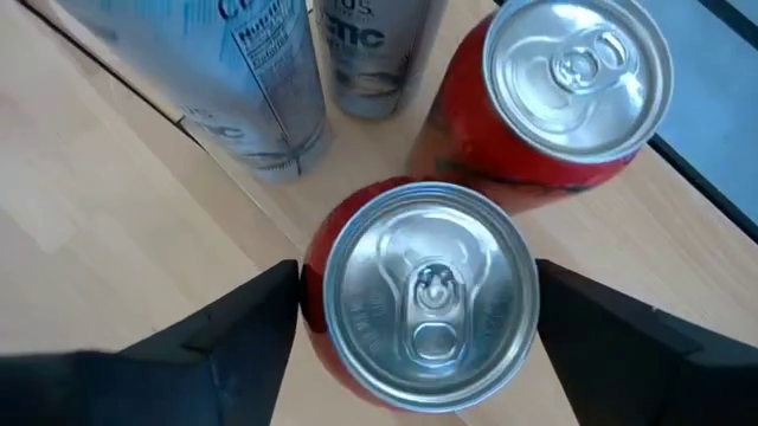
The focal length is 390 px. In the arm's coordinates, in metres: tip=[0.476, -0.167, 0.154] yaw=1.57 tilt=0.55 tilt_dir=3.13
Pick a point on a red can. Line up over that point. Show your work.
Red can: at (422, 310)
Spot straight below the gripper: (416, 279)
Gap right in the picture ≈ -0.001 m
Gap up in the picture ≈ -0.008 m
Picture right, in the arm's axes = (cos(yaw), sin(yaw)) = (cos(1.57), sin(1.57)) = (0.001, 1.000)
Picture up, in the arm's axes = (-sin(yaw), cos(yaw)) = (-1.000, 0.001)
Move = gap right × picture right + gap up × picture up = -0.001 × (0.001, 1.000) + (-0.008) × (-1.000, 0.001) = (0.008, -0.001) m
New position = tip + move = (0.476, -0.167) + (0.008, -0.001) = (0.484, -0.168) m
Length of the move = √(0.008² + (-0.001)²) = 0.008 m
Lined up to begin with (within 0.02 m)? 0.008 < 0.02, so yes
